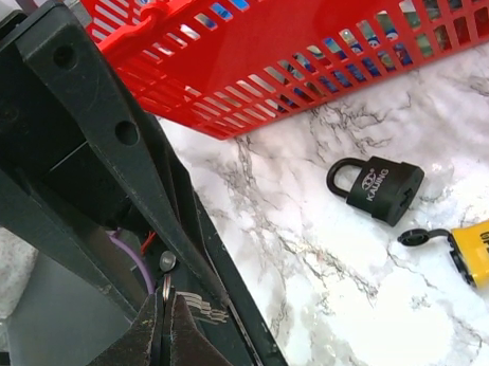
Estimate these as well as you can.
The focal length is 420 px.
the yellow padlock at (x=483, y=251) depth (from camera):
31.4 cm
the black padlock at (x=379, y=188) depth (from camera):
38.0 cm
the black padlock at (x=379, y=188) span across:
5.2 cm
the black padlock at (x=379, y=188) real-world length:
8.6 cm
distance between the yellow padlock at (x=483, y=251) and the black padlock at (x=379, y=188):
10.0 cm
